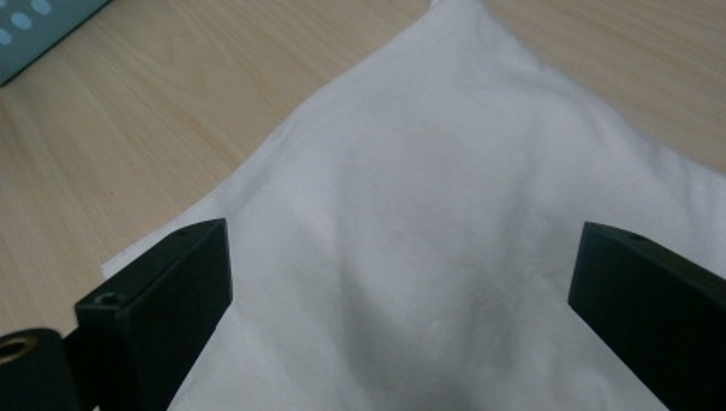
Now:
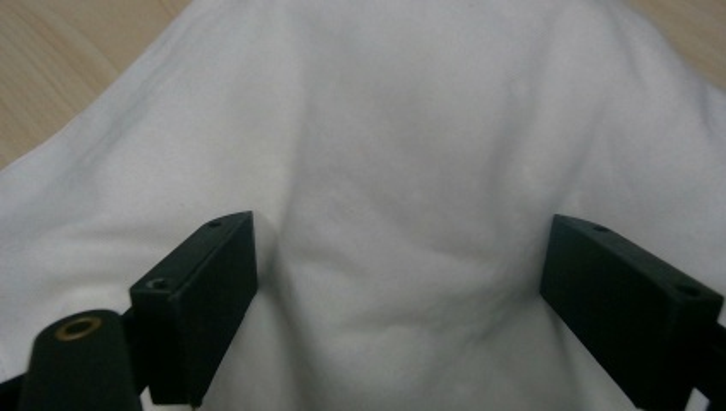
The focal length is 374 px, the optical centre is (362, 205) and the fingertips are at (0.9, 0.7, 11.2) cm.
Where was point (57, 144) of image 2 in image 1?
[210, 199]
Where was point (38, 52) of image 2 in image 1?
[193, 141]
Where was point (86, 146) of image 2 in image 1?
[230, 200]
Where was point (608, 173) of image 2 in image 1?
[596, 208]
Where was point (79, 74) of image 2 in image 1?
[219, 155]
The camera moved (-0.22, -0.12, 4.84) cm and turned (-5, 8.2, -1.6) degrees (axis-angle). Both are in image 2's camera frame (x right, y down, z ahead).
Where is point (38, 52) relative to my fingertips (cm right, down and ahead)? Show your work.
Match in image 1: (193, 141)
Lens distortion: small
Without the rotation = (193, 141) rotated by (5, -8.2, 1.6) degrees = (122, 94)
Shift in x = 122 - 38 = 84 px
Pixels from centre = 122 - 362 = -240 px
Depth = (focal length × move right - pixels from centre × move ahead) / shift = (374 × (-0.22) - (-240) × 4.84) / 84 = (-82.28 - (-1161.6)) / 84 = 1079.32 / 84 = 12.8 cm
Right of the camera = (x - centre x) × depth / focal length = (38 - 362) × 12.8 / 374 = -11.1 cm
Down from the camera = (y - centre y) × depth / focal length = (52 - 205) × 12.8 / 374 = -5.2 cm
From the fingertips = (right, down, depth) - fingertips = (-11.1, -5.2, 12.8) - (0.9, 0.7, 11.2) = (-12.0, -5.9, 1.6) cm
Between the fingers? no
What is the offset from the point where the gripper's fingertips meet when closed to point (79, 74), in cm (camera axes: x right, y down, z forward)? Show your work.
Match in image 1: (219, 155)
Lens distortion: small
Without the rotation = (219, 155) rotated by (5, -8.2, 1.6) degrees = (153, 111)
Shift in x = 153 - 79 = 74 px
Pixels from centre = 153 - 362 = -209 px
Depth = (focal length × move right - pixels from centre × move ahead) / shift = (374 × (-0.22) - (-209) × 4.84) / 74 = (-82.28 - (-1011.56)) / 74 = 929.28 / 74 = 12.6 cm
Right of the camera = (x - centre x) × depth / focal length = (79 - 362) × 12.6 / 374 = -9.5 cm
Down from the camera = (y - centre y) × depth / focal length = (74 - 205) × 12.6 / 374 = -4.4 cm
From the fingertips = (right, down, depth) - fingertips = (-9.5, -4.4, 12.6) - (0.9, 0.7, 11.2) = (-10.4, -5.1, 1.4) cm
Between the fingers? no
